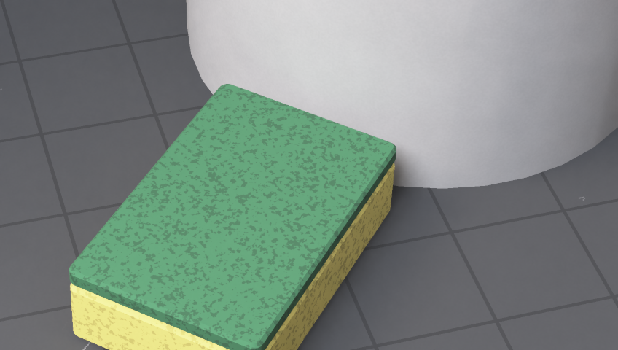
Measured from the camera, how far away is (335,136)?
553 mm

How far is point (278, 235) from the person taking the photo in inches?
20.53

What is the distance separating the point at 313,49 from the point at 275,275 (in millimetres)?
80

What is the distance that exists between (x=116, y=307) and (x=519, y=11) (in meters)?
0.148

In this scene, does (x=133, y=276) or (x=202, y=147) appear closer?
(x=133, y=276)

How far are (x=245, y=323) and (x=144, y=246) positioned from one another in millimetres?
41

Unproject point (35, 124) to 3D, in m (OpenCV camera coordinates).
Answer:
(-0.091, -0.017, 0.594)

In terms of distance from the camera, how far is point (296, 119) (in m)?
0.558

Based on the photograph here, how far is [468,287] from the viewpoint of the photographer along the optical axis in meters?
0.549

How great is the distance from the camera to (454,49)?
538mm

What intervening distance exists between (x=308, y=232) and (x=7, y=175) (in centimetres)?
11.2

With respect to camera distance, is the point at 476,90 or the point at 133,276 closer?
the point at 133,276

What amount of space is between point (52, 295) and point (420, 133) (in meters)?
0.125

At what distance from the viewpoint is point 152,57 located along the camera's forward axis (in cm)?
62.2

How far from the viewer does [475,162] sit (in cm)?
57.4

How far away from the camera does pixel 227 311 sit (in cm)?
49.9

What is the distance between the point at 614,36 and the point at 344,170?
3.83 inches

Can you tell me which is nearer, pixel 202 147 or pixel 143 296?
pixel 143 296

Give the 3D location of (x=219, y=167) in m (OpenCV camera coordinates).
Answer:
(-0.027, -0.002, 0.541)

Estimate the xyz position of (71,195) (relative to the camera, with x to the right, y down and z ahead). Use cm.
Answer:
(-7.6, 0.7, 57.1)

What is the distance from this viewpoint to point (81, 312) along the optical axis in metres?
0.517
